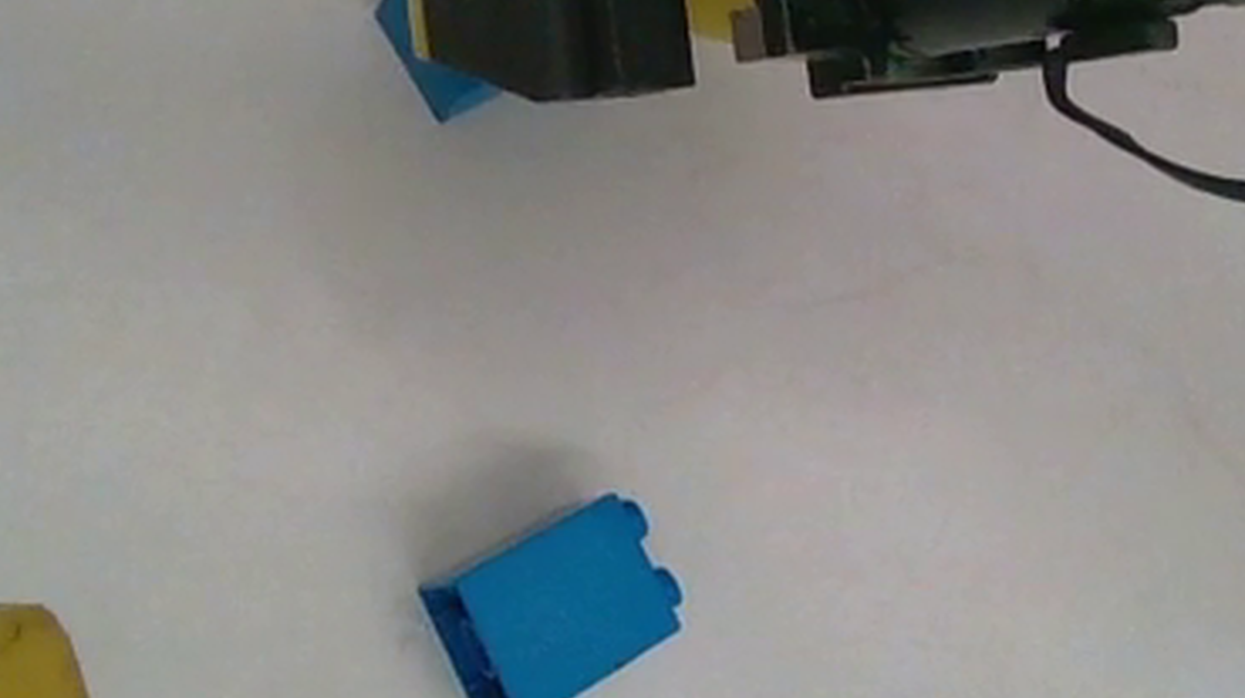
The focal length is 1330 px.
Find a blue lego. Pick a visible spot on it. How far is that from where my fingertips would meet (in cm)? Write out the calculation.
Where the fingertips would meet: at (742, 670), depth: about 9.4 cm
Blue lego: at (571, 601), depth: about 26.5 cm
Ahead = object depth - fingertip depth = 26.5 - 9.4 = 17.1 cm
Right of the fingertips: about -3.1 cm
Down from the fingertips: about 5.0 cm
Distance = sqrt(ahead^2 + right^2 + down^2) = sqrt(17.1^2 + (-3.1)^2 + 5.0^2) = 18.1 cm
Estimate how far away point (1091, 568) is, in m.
0.359
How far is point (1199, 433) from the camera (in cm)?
39.0
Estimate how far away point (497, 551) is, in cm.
29.0
